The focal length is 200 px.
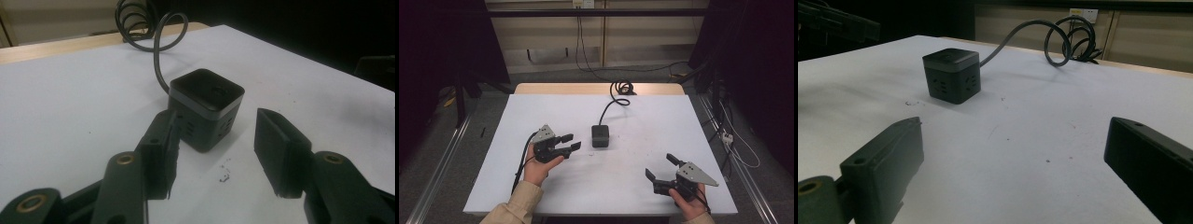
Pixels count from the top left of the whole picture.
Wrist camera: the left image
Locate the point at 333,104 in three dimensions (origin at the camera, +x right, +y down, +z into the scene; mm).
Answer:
(227, -12, 336)

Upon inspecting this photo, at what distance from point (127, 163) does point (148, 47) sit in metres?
0.329

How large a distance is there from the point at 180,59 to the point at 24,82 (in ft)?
0.738

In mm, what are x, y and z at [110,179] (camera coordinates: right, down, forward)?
(-26, 20, 61)

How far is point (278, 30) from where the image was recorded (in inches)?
23.86

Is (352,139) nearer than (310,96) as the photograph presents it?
Yes

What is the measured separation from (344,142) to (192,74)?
22.0 centimetres

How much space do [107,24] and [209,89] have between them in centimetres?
157.8

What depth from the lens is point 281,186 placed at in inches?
3.00

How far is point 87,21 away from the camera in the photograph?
4.459 ft

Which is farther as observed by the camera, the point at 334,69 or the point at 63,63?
the point at 334,69

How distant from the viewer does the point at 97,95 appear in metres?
0.248

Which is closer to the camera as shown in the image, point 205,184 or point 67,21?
point 205,184

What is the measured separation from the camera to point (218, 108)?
0.574ft

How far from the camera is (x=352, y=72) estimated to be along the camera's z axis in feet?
1.654

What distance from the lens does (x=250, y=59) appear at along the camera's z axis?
0.425m

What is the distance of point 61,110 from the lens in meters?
0.218
